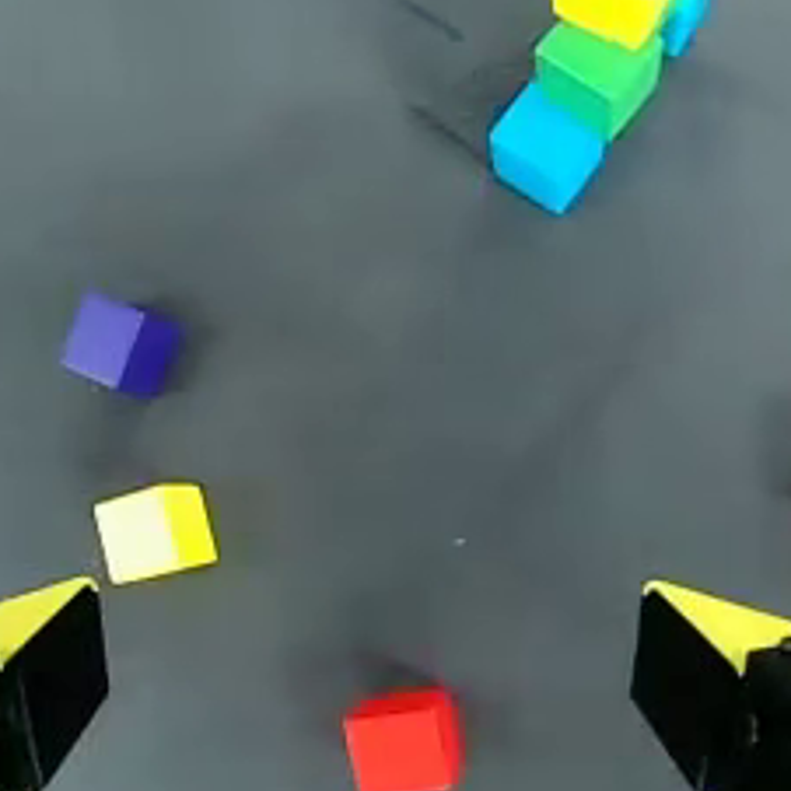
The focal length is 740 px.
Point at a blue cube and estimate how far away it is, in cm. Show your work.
Location: (547, 152)
Edge pixels: (502, 119), (584, 185)
Size in pixels = √((584 - 502)² + (185 - 119)²) = 105 px
True size ≈ 3.6 cm
Distance = focal length × true size / size in pixels = 740 × 3.6 / 105 = 25.4 cm
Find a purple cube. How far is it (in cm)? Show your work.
Location: (117, 344)
Edge pixels: (107, 386), (135, 307)
Size in pixels = √((135 - 107)² + (386 - 307)²) = 84 px
True size ≈ 3.1 cm
Distance = focal length × true size / size in pixels = 740 × 3.1 / 84 = 27.3 cm
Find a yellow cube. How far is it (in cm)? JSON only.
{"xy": [159, 533], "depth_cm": 24.2}
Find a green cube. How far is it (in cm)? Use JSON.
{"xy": [593, 78], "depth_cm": 20.8}
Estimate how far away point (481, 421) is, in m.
0.25
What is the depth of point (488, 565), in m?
0.24
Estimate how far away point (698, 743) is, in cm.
7.6
